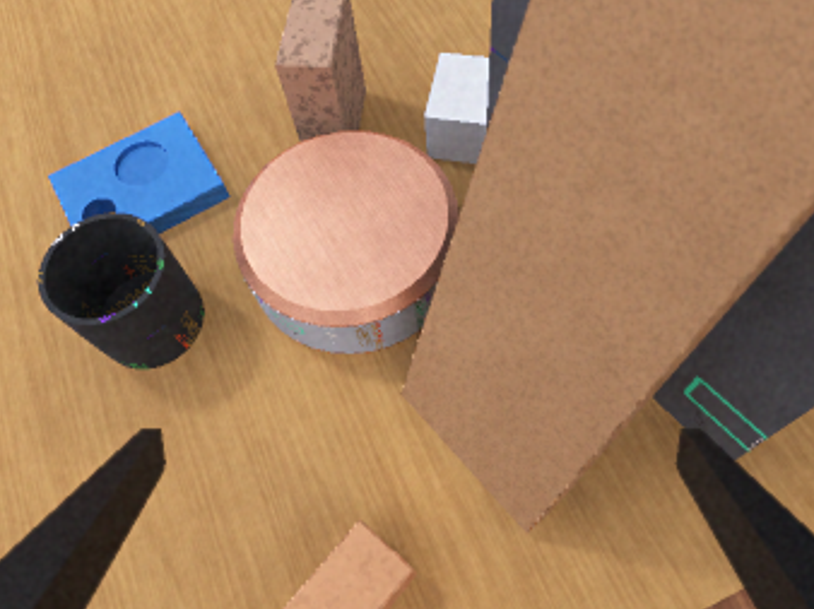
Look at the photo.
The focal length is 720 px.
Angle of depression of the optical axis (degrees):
65 deg
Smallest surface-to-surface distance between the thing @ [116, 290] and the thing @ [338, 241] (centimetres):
2.1 cm
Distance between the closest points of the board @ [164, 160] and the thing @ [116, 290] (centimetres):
1.4 cm
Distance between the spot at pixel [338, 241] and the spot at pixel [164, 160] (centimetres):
10.6 cm
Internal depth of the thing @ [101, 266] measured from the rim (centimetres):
4.1 cm
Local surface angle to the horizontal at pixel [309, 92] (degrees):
90 deg
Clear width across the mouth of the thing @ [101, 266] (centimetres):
4.0 cm
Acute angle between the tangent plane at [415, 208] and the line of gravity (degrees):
90 deg
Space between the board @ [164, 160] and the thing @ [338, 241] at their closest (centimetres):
2.3 cm
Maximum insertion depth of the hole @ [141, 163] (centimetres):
0.3 cm
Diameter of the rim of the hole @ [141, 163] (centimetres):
2.3 cm
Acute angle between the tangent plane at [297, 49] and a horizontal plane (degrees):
0 deg
